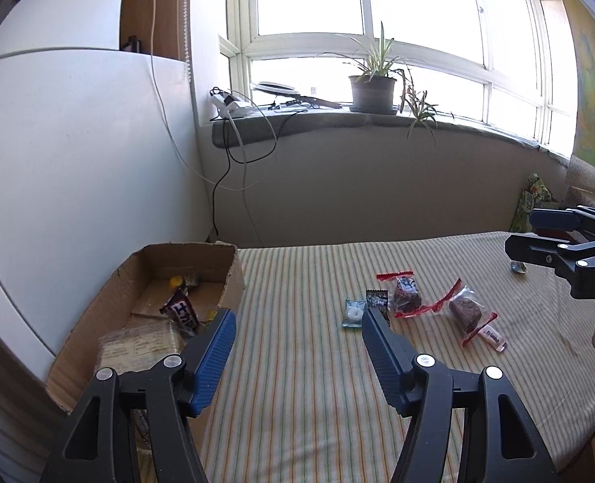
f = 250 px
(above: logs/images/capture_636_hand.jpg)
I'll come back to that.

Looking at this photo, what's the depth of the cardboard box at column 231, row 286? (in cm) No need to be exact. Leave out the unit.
26
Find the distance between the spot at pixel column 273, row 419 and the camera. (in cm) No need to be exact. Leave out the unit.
18
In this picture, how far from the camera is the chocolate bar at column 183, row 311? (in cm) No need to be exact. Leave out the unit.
23
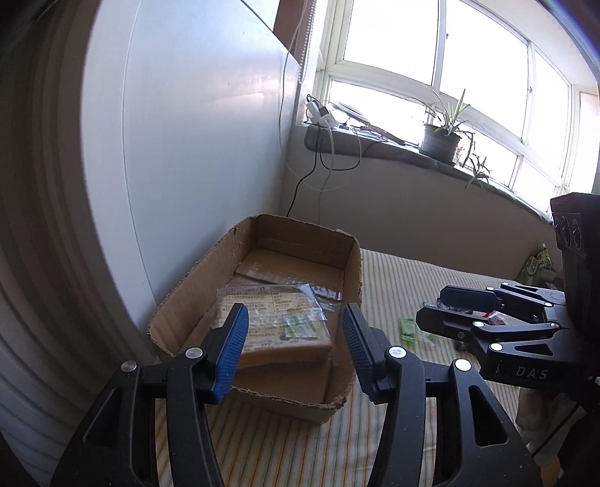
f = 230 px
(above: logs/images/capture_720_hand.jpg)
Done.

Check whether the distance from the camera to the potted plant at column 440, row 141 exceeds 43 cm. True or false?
True.
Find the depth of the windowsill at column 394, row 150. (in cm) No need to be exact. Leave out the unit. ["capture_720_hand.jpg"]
62
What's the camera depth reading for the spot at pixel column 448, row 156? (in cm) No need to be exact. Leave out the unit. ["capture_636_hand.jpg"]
64
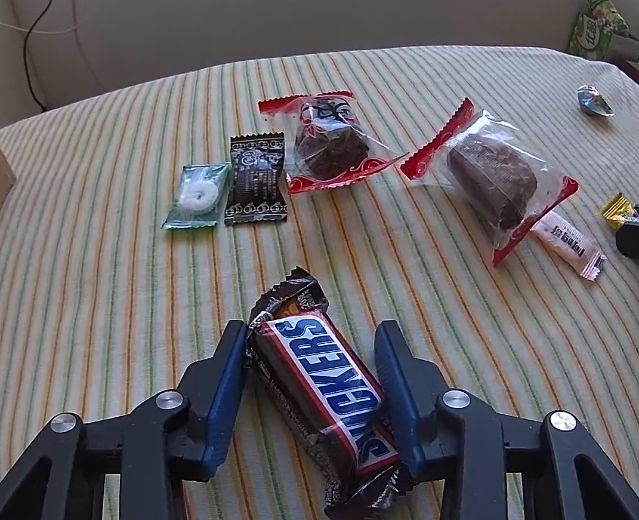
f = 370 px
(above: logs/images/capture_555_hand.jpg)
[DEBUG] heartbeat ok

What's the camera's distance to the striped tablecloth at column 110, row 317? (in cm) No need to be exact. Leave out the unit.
13
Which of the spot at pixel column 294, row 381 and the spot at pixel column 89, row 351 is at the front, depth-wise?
spot at pixel column 294, row 381
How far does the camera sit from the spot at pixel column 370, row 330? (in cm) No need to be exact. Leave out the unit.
13
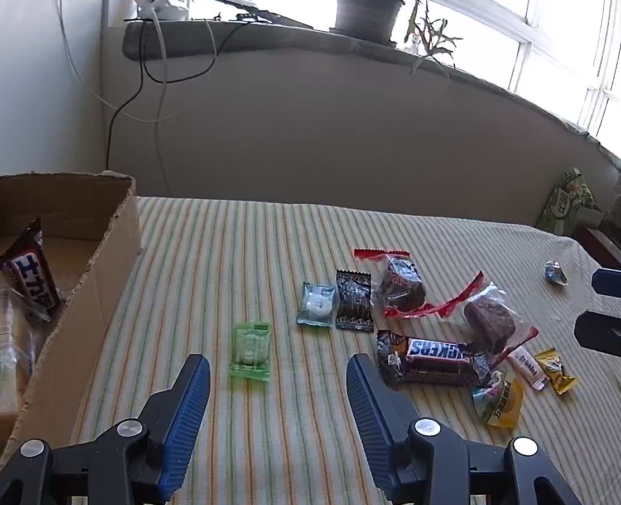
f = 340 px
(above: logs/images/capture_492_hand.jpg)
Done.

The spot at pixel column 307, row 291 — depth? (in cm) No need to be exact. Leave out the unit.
25
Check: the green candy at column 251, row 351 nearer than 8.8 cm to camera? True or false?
False.
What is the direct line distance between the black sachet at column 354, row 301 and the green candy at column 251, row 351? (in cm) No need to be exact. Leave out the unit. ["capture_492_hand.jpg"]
9
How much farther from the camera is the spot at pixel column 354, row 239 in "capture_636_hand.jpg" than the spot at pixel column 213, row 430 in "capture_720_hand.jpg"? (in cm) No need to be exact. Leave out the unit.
62
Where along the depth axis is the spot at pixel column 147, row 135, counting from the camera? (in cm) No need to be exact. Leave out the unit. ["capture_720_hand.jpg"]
14
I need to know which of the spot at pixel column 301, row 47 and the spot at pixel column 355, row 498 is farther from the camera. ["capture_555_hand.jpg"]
spot at pixel column 301, row 47
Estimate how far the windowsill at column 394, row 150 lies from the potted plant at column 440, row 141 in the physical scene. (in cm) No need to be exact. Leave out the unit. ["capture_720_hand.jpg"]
19
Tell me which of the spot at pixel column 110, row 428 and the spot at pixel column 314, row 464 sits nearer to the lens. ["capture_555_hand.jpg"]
spot at pixel column 110, row 428
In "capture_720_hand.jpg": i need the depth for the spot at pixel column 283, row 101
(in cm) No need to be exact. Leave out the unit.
48
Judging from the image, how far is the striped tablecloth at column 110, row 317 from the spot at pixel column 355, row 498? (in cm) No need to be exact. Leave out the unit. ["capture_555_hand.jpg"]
11
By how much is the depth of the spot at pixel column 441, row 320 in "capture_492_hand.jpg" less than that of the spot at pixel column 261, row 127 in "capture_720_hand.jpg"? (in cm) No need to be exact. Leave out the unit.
13
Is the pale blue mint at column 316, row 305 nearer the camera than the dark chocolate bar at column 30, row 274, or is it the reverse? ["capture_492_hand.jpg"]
dark chocolate bar
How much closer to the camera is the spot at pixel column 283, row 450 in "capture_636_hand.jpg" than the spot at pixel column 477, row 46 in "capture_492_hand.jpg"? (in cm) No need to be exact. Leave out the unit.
113
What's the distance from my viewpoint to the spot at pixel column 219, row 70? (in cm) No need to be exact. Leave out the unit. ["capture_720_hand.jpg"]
19
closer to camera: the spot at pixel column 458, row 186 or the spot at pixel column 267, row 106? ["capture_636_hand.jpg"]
spot at pixel column 458, row 186
